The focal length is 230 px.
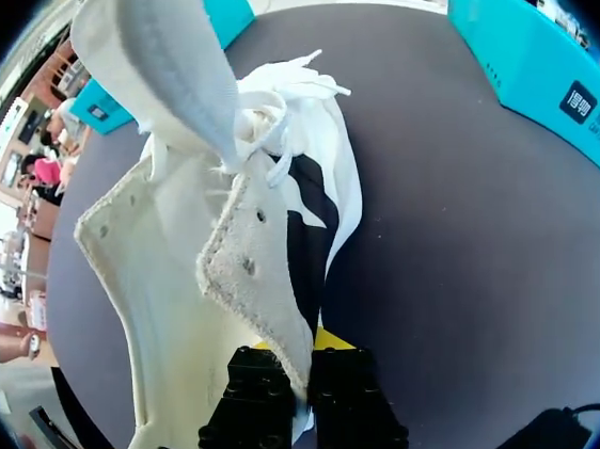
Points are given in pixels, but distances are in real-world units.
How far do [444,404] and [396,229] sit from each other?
0.451ft

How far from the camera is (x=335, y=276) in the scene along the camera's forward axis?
0.15 m

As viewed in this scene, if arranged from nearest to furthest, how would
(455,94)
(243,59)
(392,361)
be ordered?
(392,361)
(455,94)
(243,59)

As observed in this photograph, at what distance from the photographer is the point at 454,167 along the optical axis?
0.14 meters

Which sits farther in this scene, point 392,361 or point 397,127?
point 397,127

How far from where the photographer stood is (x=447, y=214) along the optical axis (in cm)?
13.7

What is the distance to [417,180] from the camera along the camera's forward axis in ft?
0.49

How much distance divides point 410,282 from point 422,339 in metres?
0.04

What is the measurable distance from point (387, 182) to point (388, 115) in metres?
0.07

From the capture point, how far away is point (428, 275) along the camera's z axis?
130 millimetres

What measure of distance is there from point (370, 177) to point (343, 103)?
8.6cm

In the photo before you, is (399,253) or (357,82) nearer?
(399,253)

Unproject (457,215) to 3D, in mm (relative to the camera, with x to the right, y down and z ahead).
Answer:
(114, -9, 135)

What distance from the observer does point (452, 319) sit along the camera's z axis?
11.6 centimetres

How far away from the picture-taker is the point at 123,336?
18.1 cm

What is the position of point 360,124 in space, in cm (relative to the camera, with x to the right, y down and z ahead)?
(5.2, -8.8, 17.8)

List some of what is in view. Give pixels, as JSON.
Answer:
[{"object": "grey tongue", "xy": [177, 55]}]

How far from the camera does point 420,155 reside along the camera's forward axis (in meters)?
0.16
